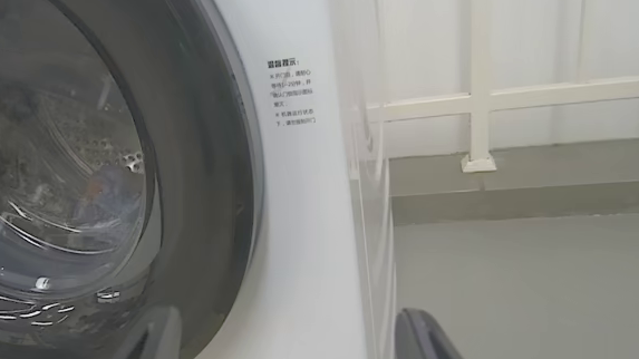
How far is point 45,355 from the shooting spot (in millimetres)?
474

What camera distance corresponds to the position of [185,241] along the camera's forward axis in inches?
16.22

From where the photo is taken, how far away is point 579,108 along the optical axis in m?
1.334

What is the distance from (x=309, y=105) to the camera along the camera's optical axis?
39.1 cm

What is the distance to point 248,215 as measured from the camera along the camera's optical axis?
1.264ft

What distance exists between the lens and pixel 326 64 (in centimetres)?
38.1

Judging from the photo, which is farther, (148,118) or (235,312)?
(235,312)

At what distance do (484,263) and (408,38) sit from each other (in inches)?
21.49

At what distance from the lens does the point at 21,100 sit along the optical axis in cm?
45.4

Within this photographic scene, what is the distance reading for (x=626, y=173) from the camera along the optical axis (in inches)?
46.06

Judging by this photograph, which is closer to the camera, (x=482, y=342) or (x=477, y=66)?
(x=482, y=342)

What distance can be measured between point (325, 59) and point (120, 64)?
138 millimetres

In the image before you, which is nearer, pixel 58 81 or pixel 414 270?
pixel 58 81

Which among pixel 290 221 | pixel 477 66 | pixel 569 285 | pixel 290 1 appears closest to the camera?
pixel 290 1

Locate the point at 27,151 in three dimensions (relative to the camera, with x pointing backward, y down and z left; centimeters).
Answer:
(-47.2, -2.6, 25.9)

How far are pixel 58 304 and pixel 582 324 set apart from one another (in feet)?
2.431

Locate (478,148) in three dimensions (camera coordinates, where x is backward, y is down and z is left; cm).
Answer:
(-130.5, -6.4, -35.1)

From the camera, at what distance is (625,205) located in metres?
1.157

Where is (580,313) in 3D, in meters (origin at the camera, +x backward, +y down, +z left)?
(-0.865, 0.209, -0.403)

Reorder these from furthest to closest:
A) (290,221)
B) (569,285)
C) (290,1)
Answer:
(569,285), (290,221), (290,1)

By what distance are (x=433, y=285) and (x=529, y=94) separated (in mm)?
516

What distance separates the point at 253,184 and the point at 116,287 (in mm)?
187

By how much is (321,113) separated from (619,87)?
3.448 feet
